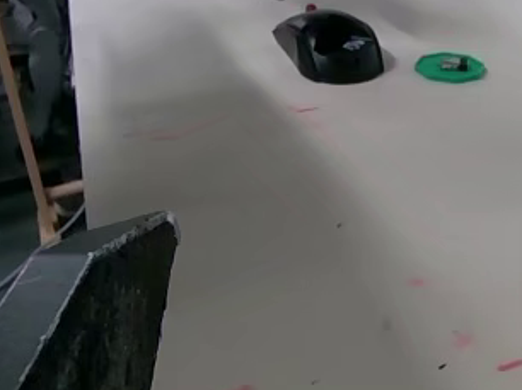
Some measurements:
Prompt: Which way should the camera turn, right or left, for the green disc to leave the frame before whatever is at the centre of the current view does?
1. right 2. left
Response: 2.

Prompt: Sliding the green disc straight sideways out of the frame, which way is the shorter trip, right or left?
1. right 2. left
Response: 1.

